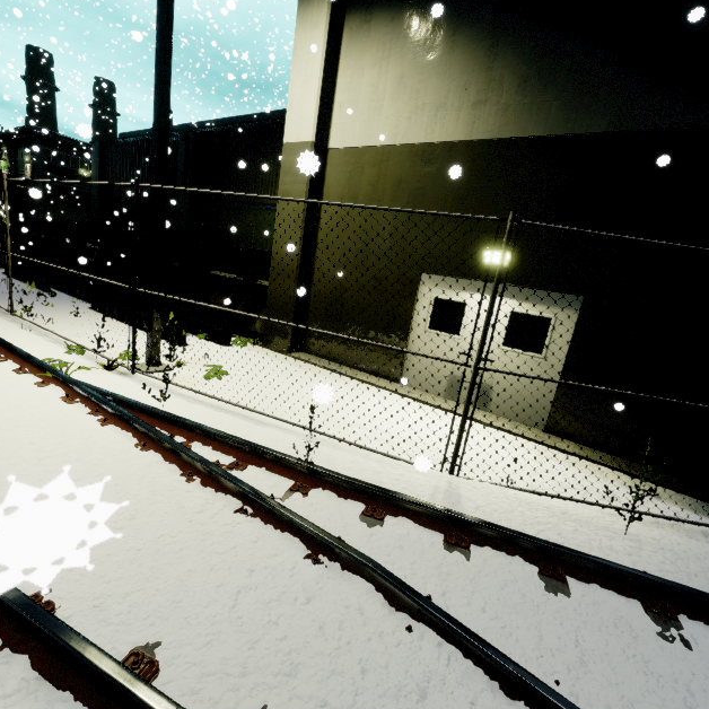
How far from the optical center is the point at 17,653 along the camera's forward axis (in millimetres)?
1792

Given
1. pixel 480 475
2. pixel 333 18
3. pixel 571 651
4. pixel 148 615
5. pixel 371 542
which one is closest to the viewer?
pixel 148 615

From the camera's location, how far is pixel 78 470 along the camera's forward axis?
330cm

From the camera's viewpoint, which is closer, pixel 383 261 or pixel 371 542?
pixel 371 542

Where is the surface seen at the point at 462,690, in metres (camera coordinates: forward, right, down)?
(1.92, 0.58, 1.80)

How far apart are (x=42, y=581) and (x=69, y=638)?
6.71 feet

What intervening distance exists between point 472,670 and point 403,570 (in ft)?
2.43

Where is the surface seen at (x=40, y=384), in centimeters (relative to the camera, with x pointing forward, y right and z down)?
(486, -420, 40)

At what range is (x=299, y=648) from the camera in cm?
204

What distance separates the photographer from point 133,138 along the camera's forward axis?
16.2 meters

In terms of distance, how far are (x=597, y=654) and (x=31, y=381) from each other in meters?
6.75

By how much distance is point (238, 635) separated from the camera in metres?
2.05

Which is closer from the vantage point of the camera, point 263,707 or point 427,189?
point 263,707

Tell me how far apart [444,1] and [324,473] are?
8718mm

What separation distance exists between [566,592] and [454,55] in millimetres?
8485

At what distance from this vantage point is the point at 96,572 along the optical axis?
2300 millimetres

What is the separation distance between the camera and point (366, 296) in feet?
27.6

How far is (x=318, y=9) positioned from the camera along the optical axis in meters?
7.83

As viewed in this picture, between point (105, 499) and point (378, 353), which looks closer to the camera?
point (105, 499)

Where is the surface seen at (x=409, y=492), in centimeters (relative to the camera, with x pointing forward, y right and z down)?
(368, 56, 142)

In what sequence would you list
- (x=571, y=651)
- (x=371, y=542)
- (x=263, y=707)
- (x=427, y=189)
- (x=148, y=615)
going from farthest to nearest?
(x=427, y=189)
(x=371, y=542)
(x=571, y=651)
(x=148, y=615)
(x=263, y=707)

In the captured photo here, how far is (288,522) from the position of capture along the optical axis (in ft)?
9.56

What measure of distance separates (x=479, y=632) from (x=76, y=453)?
3.86 metres
